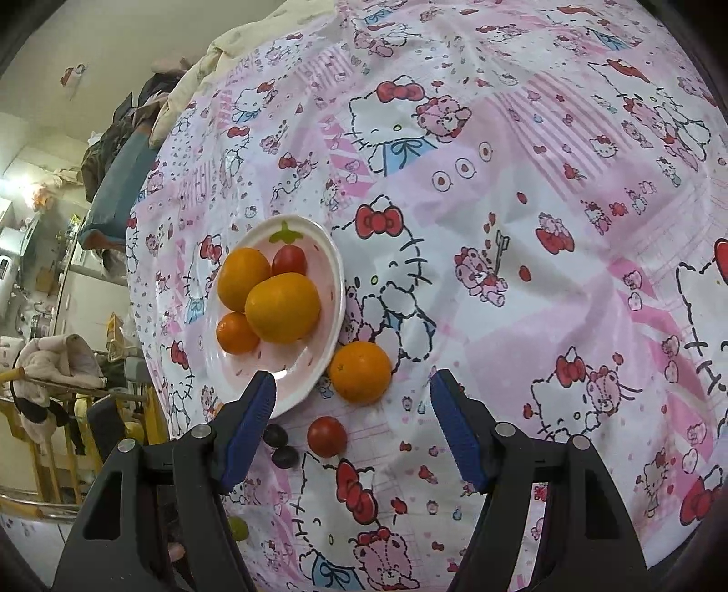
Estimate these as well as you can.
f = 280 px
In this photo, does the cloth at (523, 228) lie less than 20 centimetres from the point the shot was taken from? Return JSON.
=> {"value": true}
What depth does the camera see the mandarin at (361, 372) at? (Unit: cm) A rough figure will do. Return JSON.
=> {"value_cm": 18}
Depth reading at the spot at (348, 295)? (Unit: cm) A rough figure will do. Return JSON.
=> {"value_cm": 22}
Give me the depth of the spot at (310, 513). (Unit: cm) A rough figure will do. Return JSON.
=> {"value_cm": 19}
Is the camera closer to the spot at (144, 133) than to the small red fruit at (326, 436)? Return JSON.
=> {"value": false}
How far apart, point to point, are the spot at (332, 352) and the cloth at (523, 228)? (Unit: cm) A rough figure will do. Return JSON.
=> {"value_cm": 15}
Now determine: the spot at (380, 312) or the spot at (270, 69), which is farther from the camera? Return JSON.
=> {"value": "spot at (270, 69)"}
